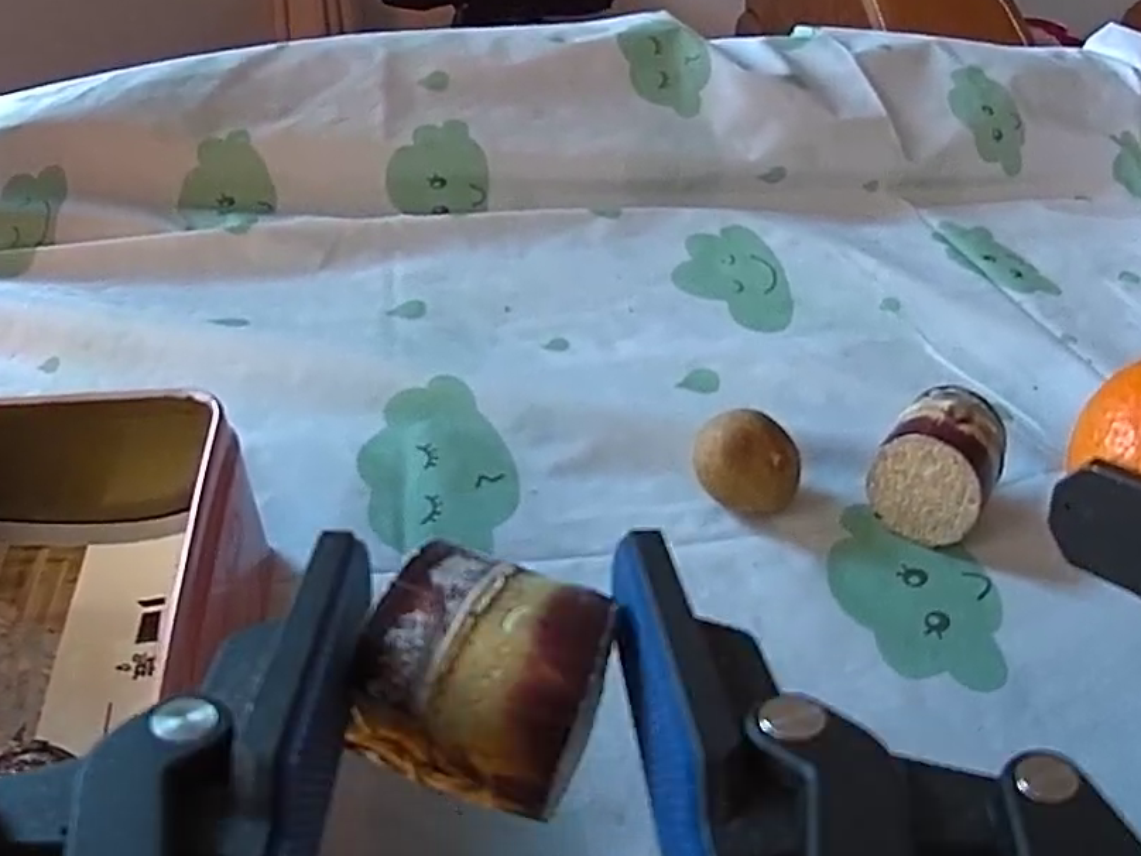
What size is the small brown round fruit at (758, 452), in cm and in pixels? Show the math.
Actual size ≈ 2.5 cm
Edge pixels: (714, 497), (783, 428)
Size in pixels = sqrt((783 - 714)^2 + (497 - 428)^2) = 98 px
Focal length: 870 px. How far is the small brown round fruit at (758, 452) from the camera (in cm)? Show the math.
Distance from the camera = focal length * actual size / size in pixels = 870 * 2.5 / 98 = 22.2 cm
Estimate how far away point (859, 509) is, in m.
0.216
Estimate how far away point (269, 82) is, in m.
0.377
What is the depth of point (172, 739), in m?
0.073
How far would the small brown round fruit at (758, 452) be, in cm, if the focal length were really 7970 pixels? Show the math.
Distance from the camera = focal length * actual size / size in pixels = 7970 * 2.5 / 98 = 203.3 cm
